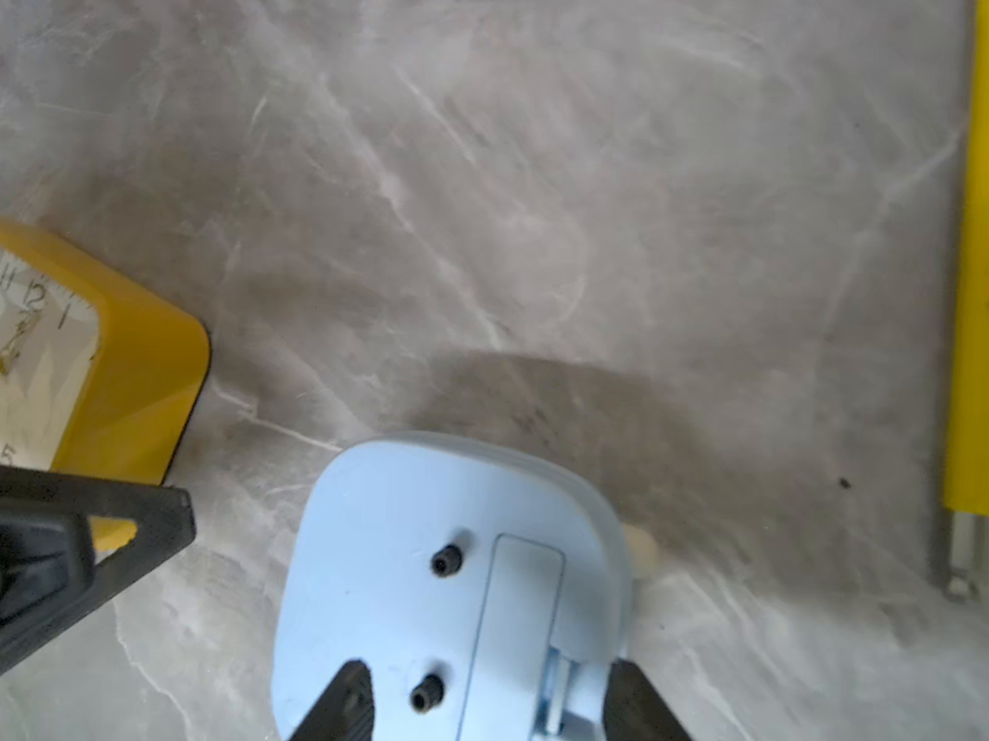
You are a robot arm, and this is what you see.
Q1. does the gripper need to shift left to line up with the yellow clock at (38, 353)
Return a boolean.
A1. true

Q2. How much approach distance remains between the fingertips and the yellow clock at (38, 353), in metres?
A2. 0.133

